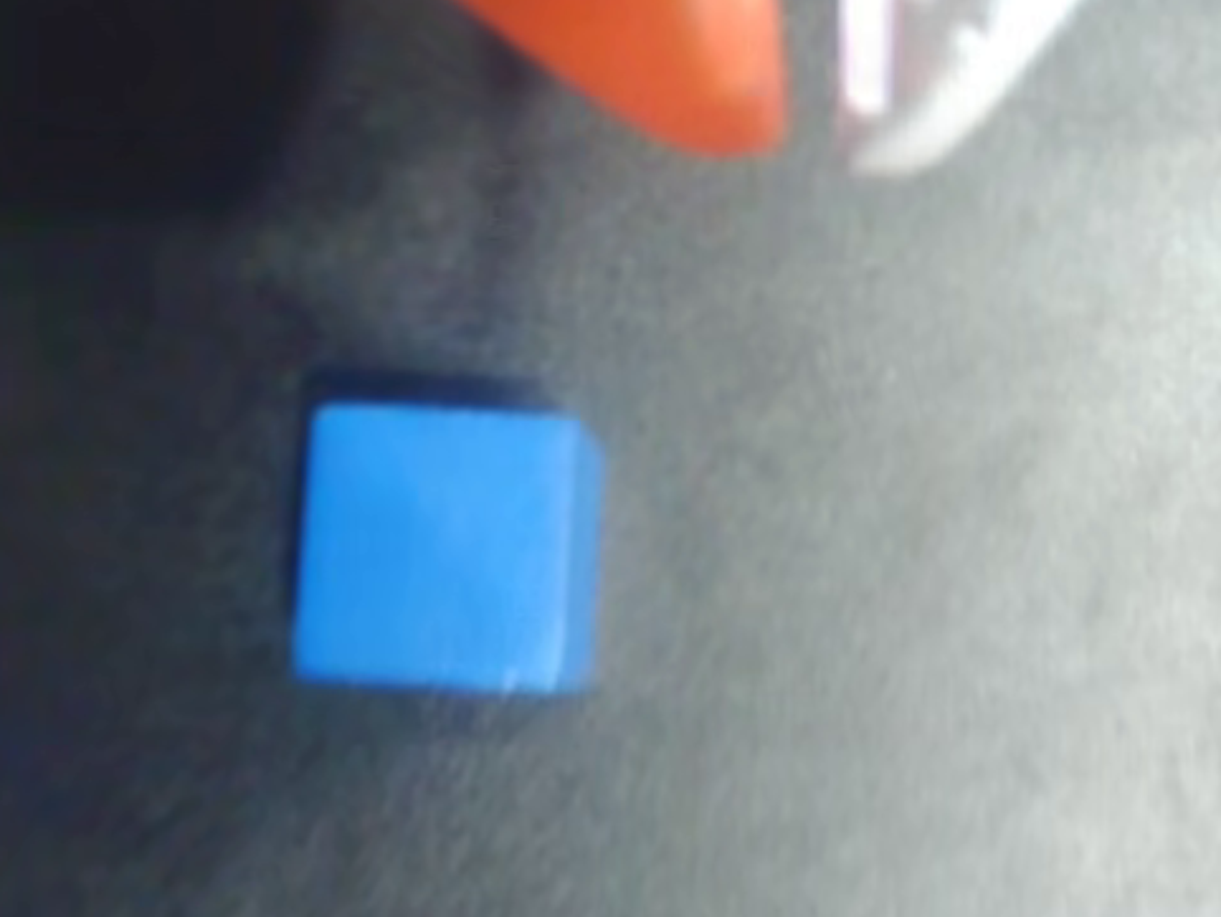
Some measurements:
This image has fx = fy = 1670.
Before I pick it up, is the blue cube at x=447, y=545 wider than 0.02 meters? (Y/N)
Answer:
Y
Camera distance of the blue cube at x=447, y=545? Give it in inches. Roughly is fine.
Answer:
8 inches
